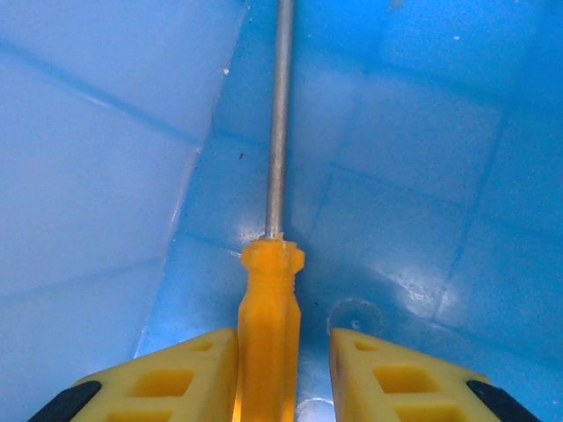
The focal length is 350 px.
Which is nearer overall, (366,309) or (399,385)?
(399,385)

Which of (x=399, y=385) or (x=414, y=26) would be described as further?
(x=414, y=26)

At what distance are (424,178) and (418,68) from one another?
3.2cm

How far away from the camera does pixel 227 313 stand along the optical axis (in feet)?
0.353

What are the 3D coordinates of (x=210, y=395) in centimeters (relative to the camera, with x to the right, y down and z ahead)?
(-1.3, 3.3, 6.2)

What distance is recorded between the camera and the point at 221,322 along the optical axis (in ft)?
0.355

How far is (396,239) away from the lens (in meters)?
0.101

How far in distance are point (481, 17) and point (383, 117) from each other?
0.126ft

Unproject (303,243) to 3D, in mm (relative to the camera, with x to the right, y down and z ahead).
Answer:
(7, 9, 105)

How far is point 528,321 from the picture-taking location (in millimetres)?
96

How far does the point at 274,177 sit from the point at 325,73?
35mm

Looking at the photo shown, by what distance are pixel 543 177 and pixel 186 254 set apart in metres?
0.106

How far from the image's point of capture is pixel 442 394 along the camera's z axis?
0.197ft

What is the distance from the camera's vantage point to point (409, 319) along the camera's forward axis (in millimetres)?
101

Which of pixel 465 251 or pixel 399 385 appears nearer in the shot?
pixel 399 385

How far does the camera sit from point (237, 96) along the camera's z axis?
0.347 feet

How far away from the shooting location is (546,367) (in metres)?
0.095

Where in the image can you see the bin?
(88,132)
